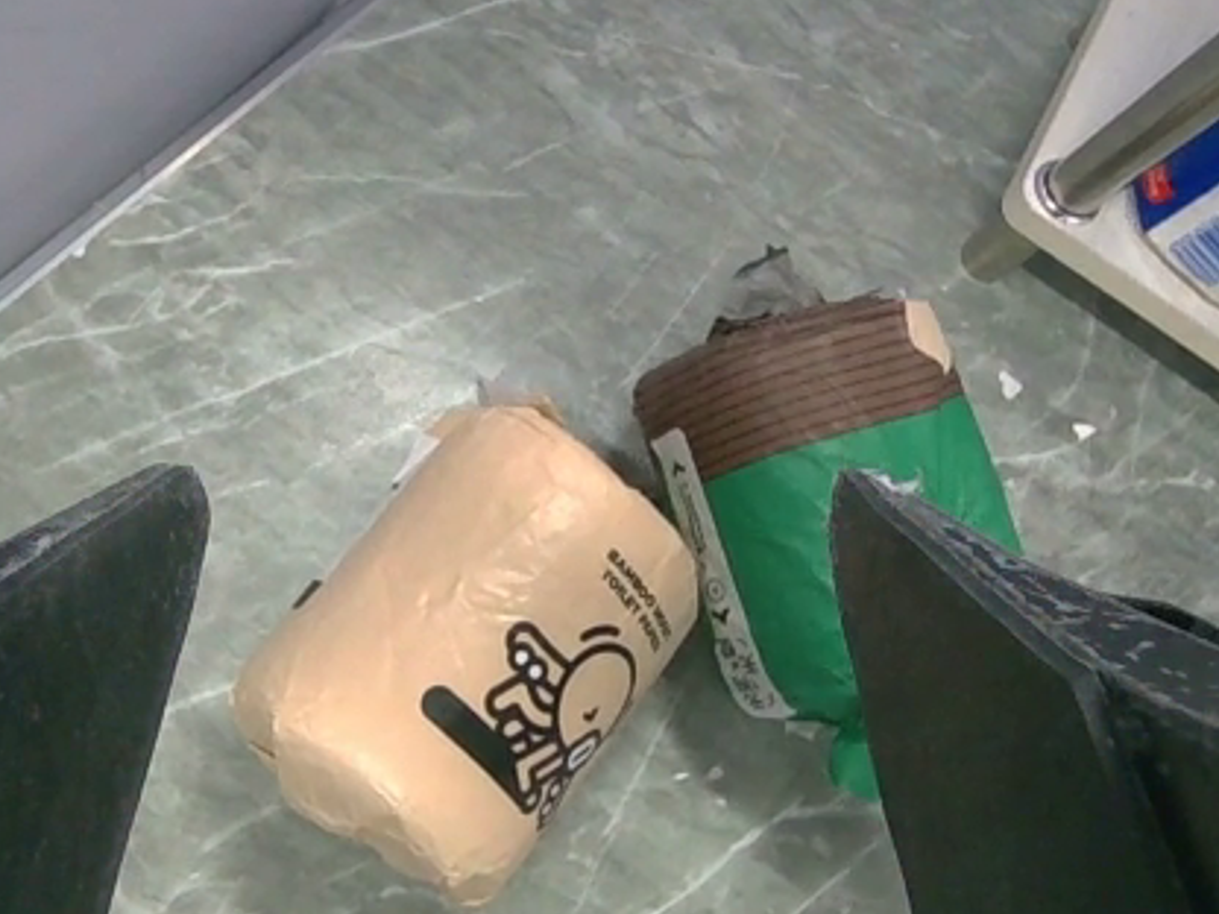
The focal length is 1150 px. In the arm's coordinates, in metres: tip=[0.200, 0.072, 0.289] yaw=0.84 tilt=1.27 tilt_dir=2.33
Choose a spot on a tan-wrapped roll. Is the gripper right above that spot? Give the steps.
Tan-wrapped roll: at (461, 666)
Where the gripper would land: (399, 665)
Gap right in the image ~ 0.016 m
Gap up in the image ~ 0.000 m
Image right, in the arm's axes = (cos(yaw), sin(yaw)) = (cos(0.84), sin(0.84)) = (0.667, 0.745)
Image up, in the arm's axes = (-sin(yaw), cos(yaw)) = (-0.745, 0.667)
Move = gap right * image right + gap up * image up = 0.016 * (0.667, 0.745) + 0.000 * (-0.745, 0.667) = (0.011, 0.012) m
New position = tip + move = (0.200, 0.072) + (0.011, 0.012) = (0.211, 0.084) m
Length of the move = sqrt(0.011**2 + 0.012**2) = 0.016 m
Lined up (within 0.02 m)? 0.016 < 0.02, so yes
